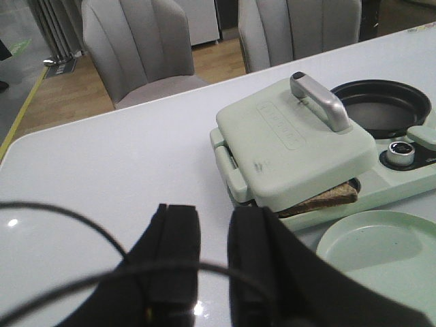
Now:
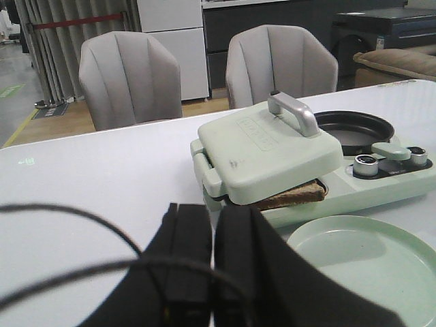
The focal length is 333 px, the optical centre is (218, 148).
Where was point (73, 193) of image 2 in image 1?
[98, 188]
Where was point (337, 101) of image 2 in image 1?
[363, 57]
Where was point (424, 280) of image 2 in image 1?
out of view
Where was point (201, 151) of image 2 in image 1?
[222, 144]
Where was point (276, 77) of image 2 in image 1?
[293, 22]
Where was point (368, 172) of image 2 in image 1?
[402, 162]
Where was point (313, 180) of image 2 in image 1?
[345, 182]
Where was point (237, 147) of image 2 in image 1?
[260, 143]
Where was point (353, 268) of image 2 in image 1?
[388, 271]
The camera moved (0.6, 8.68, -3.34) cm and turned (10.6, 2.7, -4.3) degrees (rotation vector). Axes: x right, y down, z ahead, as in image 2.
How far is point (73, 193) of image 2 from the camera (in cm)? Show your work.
Same point in image 1: (98, 188)
Lens distortion: small
Corrected for the turn = (98, 188) rotated by (-10.6, -2.7, 4.3) degrees = (70, 244)
Shift in y = 244 − 193 = 51 px
Pixels from centre = 244 − 148 = 96 px
Depth = (focal length × move down − pixels from centre × move ahead) / shift = (333 × 8.68 − 96 × (-3.34)) / 51 = (2890.44 − (-320.64)) / 51 = 3211.08 / 51 = 63.0 cm
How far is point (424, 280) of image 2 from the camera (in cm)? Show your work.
Same point in image 1: out of view, so can't triangulate
Estimated depth ≈ 38.4 cm
